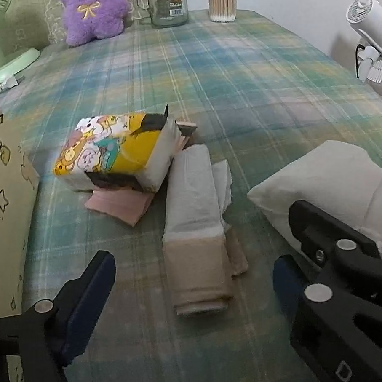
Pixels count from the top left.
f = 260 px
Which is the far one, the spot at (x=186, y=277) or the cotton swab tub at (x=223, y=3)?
That's the cotton swab tub at (x=223, y=3).
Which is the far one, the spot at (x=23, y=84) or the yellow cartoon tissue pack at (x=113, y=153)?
That's the spot at (x=23, y=84).
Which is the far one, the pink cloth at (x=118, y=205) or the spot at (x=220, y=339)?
That's the pink cloth at (x=118, y=205).
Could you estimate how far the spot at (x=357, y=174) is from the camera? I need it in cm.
10.7cm.
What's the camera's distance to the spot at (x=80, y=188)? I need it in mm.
I'd say 161mm.
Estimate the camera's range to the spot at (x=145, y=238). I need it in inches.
The spot at (x=145, y=238) sits about 5.6in away.
